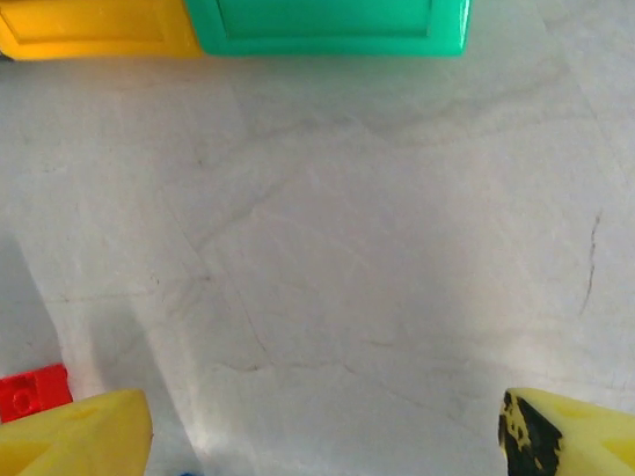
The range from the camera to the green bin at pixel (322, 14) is 0.191 meters.
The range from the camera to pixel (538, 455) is 0.078 meters.
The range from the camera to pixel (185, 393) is 0.250 meters.
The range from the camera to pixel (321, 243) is 0.231 meters.
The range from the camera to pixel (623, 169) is 0.196 meters.
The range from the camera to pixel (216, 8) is 0.197 meters.
